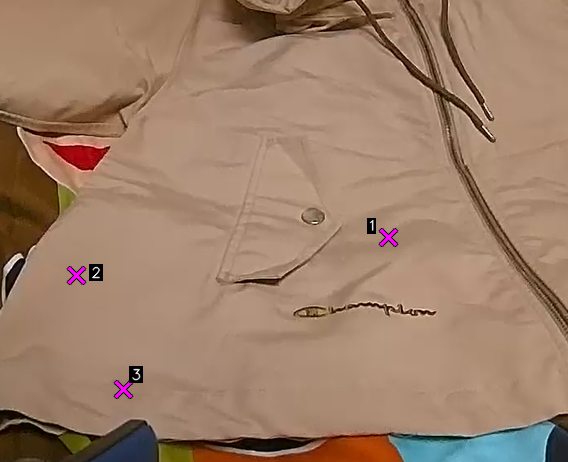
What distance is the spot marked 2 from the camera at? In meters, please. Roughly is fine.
0.33 m.

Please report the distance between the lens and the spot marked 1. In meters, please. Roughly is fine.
0.39 m.

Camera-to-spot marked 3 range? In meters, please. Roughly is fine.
0.28 m.

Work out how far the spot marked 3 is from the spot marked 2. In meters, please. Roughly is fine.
0.09 m.

